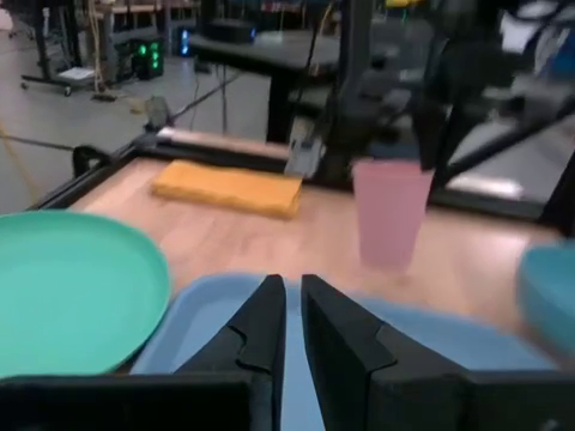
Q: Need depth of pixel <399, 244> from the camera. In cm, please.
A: 46.6 cm
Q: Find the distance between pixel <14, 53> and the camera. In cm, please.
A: 502.6 cm
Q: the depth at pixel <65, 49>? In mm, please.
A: 4145 mm
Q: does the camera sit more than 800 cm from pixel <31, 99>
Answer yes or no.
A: no
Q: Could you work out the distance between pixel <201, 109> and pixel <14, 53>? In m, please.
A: 3.519 m
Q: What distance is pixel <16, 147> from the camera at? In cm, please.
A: 267.9 cm
